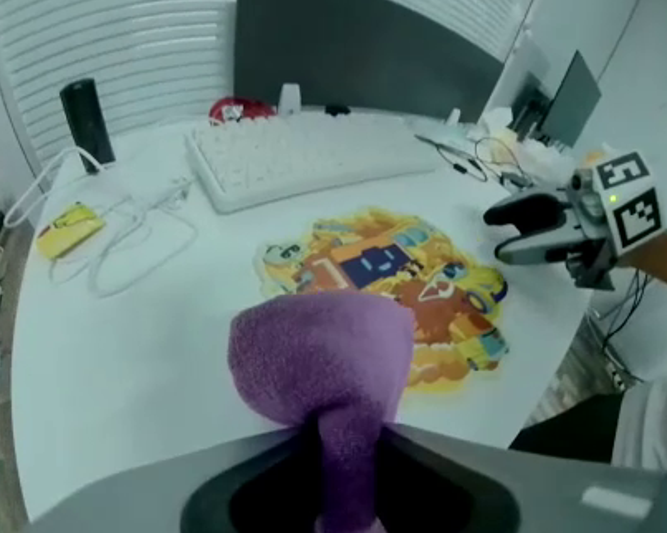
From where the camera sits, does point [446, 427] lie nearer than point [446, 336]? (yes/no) yes
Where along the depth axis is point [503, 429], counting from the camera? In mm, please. about 139 mm
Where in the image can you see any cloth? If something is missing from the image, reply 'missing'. [320, 363]
